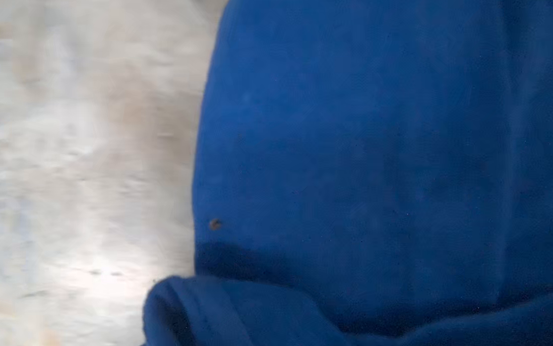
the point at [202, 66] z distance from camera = 9.5cm
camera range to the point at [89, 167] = 9.5cm
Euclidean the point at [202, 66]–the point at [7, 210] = 7.8cm
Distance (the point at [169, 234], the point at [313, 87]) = 5.6cm
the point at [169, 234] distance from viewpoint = 10.0cm
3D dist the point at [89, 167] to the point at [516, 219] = 11.3cm
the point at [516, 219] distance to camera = 9.8cm
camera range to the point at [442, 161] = 9.5cm
